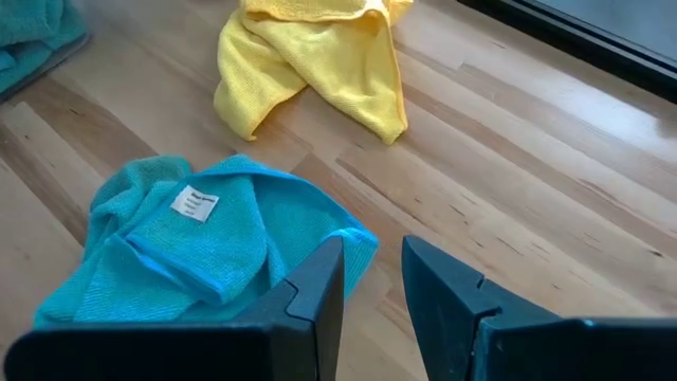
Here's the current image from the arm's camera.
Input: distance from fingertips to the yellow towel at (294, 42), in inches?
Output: about 10.2 inches
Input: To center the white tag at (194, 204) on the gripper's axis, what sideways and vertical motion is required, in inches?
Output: left by 4.7 inches; down by 1.6 inches
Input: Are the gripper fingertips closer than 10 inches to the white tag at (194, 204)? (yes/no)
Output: yes
